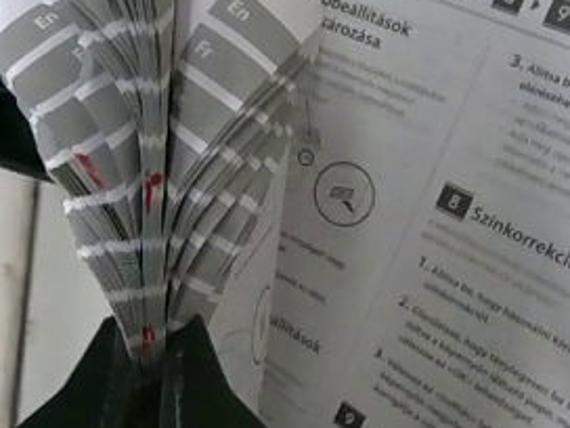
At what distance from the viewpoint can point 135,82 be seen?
0.128m

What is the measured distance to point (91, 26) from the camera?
4.97 inches

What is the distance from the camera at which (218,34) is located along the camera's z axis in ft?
0.450

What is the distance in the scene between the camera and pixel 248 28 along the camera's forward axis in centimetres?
13.9

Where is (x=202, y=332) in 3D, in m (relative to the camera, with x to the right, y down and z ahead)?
(-0.013, 0.019, 0.131)

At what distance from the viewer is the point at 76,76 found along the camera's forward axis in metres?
0.124

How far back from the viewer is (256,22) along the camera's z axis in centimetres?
14.0

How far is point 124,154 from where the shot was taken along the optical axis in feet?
0.410

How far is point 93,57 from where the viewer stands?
12.6 centimetres

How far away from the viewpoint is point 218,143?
13.4cm
